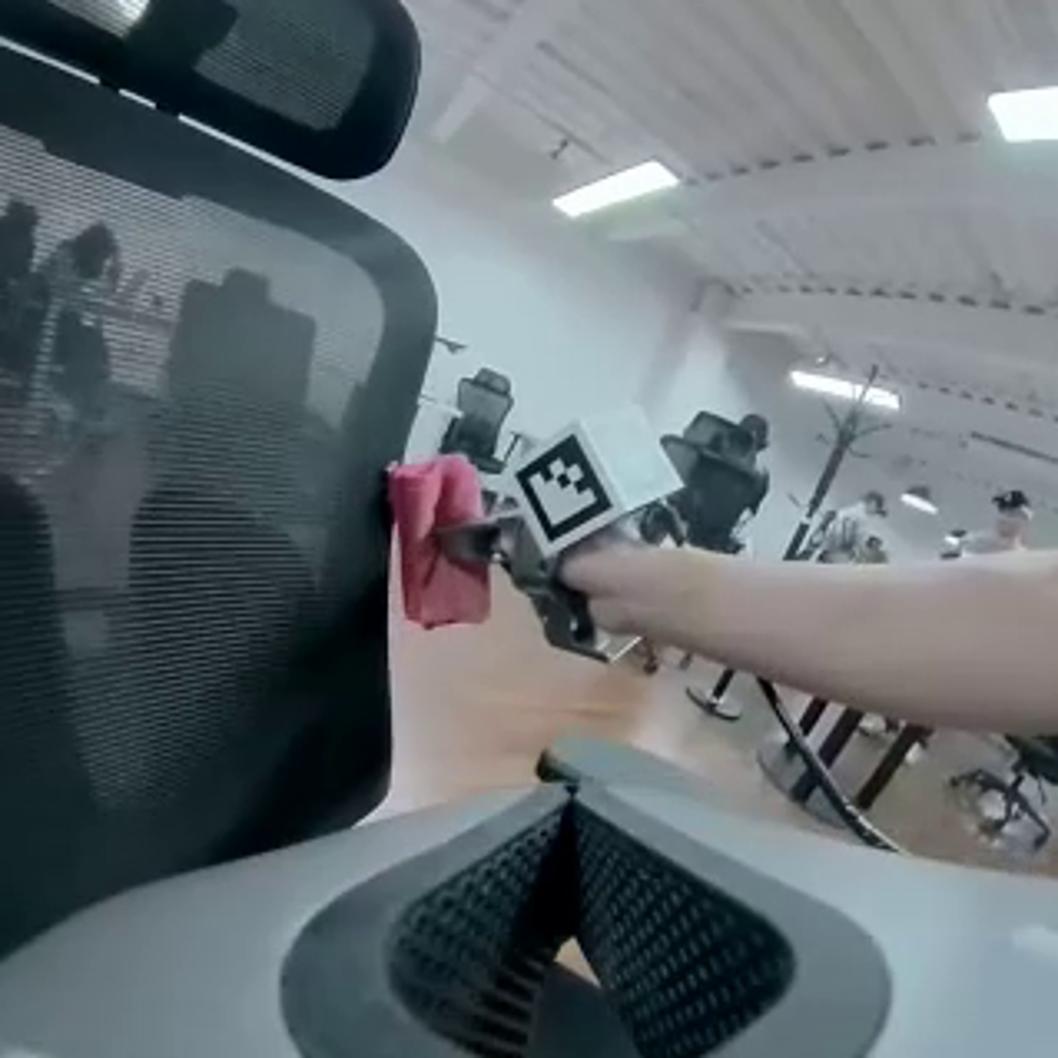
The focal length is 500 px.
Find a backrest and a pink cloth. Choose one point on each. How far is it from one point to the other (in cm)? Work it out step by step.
Backrest: pixel (101, 426), depth ≈ 19.1 cm
Pink cloth: pixel (432, 495), depth ≈ 39.4 cm
Gap in the image plane ≈ 12.3 cm
Depth gap = 39.4 − 19.1 = 20.3 cm
Distance = √(gap in the image plane² + depth gap²) = √(12.3² + 20.3²) = 23.7 cm
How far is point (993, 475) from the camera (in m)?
3.616
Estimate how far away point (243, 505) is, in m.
0.265
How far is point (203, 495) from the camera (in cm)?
24.3
